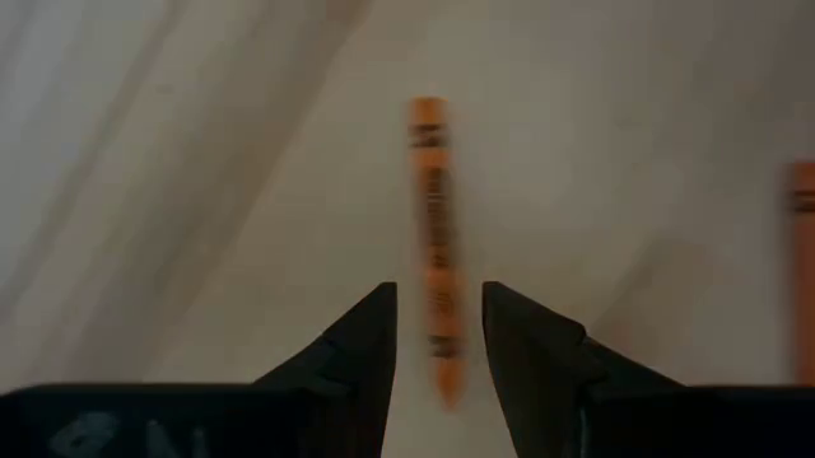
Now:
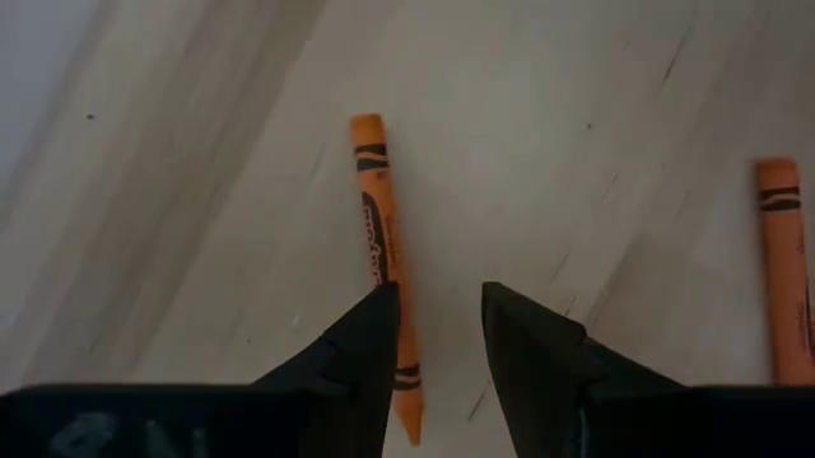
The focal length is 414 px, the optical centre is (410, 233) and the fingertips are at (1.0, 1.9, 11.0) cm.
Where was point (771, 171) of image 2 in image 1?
[805, 173]
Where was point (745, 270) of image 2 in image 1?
[773, 270]
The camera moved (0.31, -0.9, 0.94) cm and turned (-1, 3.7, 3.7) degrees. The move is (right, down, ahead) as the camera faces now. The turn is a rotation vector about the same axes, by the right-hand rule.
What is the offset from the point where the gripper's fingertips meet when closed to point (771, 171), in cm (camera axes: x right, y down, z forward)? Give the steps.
Same point in image 1: (805, 173)
Lens distortion: small
With the camera's turn undone = (805, 173) rotated by (1, -3.7, -3.7) degrees = (753, 146)
Parallax in y = 146 - 171 = -25 px
Pixels from centre = 146 - 233 = -87 px
Depth = (focal length * move down - pixels from centre * move ahead) / parallax = (414 * (-0.9) - (-87) * 0.94) / (-25) = (-372.6 - (-81.78)) / (-25) = -290.82 / (-25) = 11.6 cm
Right of the camera ≈ 10.3 cm
Down from the camera ≈ -1.8 cm
From the fingertips = (right, down, depth) - fingertips = (10.3, -1.8, 11.6) - (1.0, 1.9, 11.0) = (9.3, -3.7, 0.6) cm
Between the fingers? no
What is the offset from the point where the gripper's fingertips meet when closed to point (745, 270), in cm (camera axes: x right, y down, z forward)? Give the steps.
Same point in image 1: (773, 270)
Lens distortion: small
With the camera's turn undone = (773, 270) rotated by (1, -3.7, -3.7) degrees = (729, 240)
Parallax in y = 240 - 270 = -30 px
Pixels from centre = 240 - 233 = 7 px
Depth = (focal length * move down - pixels from centre * move ahead) / parallax = (414 * (-0.9) - 7 * 0.94) / (-30) = (-372.6 - 6.58) / (-30) = -379.18 / (-30) = 12.6 cm
Right of the camera = (x - centre x) * depth / focal length = (745 - 410) * 12.6 / 414 = 10.2 cm
Down from the camera = (y - centre y) * depth / focal length = (270 - 233) * 12.6 / 414 = 1.1 cm
From the fingertips = (right, down, depth) - fingertips = (10.2, 1.1, 12.6) - (1.0, 1.9, 11.0) = (9.2, -0.8, 1.6) cm
Between the fingers? no
